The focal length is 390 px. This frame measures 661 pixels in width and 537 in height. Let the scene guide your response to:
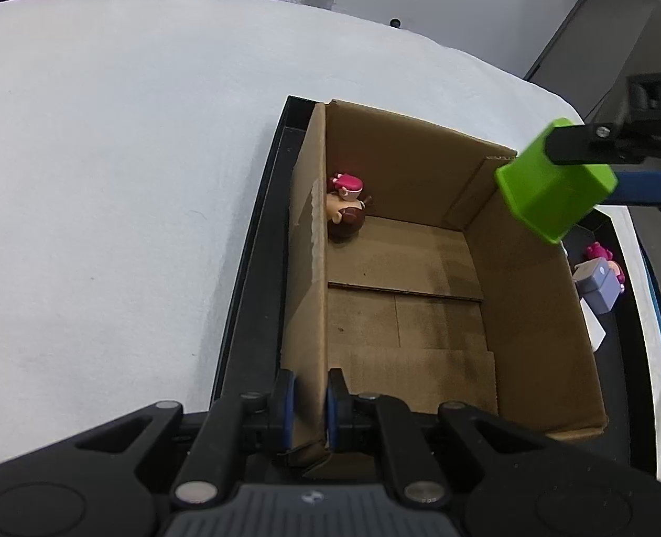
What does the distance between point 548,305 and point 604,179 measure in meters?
0.093

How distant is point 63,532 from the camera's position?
3.7cm

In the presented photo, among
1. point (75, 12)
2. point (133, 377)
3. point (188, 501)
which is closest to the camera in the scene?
point (188, 501)

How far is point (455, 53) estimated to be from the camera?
546 millimetres

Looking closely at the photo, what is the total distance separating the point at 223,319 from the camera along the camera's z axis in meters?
0.240

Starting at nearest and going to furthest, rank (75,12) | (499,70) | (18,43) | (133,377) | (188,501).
(188,501) → (133,377) → (18,43) → (75,12) → (499,70)

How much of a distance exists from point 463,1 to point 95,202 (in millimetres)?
1534

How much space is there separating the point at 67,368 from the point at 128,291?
2.57 inches

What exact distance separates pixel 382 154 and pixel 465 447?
0.222 m

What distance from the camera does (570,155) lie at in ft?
0.468

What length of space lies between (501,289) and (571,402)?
4.20 inches

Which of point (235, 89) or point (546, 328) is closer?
point (546, 328)

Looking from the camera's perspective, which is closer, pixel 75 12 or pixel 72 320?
pixel 72 320

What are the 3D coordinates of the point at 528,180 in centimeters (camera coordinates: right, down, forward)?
(10.5, -4.7, 18.6)

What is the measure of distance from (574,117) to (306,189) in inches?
24.54

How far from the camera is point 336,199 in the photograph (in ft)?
0.868

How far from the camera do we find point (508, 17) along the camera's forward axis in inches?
48.06

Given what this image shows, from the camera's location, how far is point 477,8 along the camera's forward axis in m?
1.213

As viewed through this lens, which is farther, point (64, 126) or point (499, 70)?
point (499, 70)

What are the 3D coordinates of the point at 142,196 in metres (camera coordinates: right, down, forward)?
(-0.141, -0.056, 0.268)

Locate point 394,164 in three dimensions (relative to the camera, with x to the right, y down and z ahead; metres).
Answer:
(0.045, -0.073, 0.267)

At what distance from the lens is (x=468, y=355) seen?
10.37 inches

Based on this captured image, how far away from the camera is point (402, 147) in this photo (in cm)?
25.7
